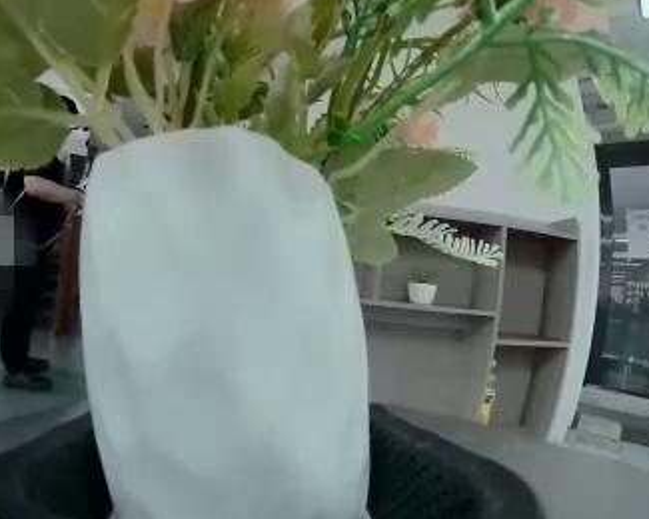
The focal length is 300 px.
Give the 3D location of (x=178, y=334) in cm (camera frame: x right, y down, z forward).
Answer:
(-2.5, 1.4, 4.8)

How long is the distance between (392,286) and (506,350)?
390 mm

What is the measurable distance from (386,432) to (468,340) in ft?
2.843

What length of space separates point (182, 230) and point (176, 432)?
0.038 meters

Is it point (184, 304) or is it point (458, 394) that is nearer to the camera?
point (184, 304)

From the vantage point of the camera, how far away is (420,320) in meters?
0.834

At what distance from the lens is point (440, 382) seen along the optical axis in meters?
0.832

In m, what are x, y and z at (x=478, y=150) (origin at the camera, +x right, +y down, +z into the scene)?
(0.561, -0.382, 1.045)

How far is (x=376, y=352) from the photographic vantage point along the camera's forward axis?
82.7 centimetres

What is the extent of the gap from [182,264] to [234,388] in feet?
0.081

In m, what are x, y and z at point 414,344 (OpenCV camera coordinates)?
(0.253, 0.231, 0.833)

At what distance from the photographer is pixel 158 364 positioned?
4.7 cm

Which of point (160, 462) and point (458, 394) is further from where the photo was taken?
point (458, 394)

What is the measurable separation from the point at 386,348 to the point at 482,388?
26.7cm

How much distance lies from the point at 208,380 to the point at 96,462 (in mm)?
43

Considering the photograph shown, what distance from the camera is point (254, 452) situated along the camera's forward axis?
1.98 inches

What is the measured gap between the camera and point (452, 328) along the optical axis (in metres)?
0.839

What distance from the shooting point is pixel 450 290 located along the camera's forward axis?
2.770ft

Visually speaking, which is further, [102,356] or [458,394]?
[458,394]

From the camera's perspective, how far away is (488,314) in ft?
2.367

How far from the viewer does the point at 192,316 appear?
1.93 inches
